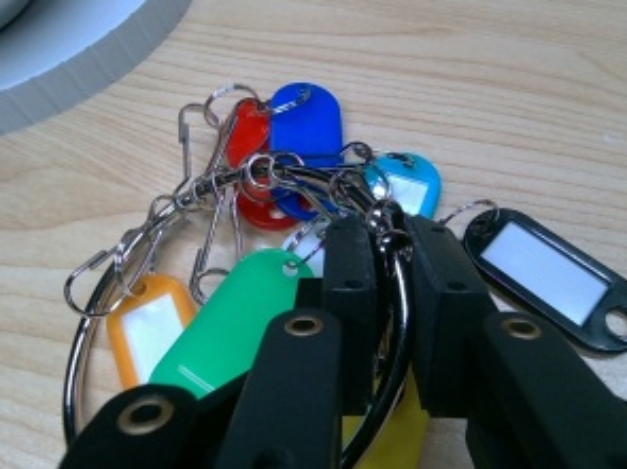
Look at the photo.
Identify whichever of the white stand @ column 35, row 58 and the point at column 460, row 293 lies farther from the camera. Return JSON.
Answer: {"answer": "white stand @ column 35, row 58"}
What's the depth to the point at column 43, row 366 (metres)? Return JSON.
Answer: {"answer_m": 0.123}
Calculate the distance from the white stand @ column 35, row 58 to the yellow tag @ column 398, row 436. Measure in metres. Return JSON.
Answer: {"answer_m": 0.165}
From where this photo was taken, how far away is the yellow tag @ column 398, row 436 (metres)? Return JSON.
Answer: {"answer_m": 0.082}
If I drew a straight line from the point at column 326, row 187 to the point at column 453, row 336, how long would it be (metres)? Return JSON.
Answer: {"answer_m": 0.046}
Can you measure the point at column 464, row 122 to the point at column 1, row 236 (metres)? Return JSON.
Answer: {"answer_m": 0.146}
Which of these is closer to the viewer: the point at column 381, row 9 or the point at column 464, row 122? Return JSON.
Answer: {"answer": "point at column 464, row 122"}
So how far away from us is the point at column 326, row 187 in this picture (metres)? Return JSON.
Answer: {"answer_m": 0.105}
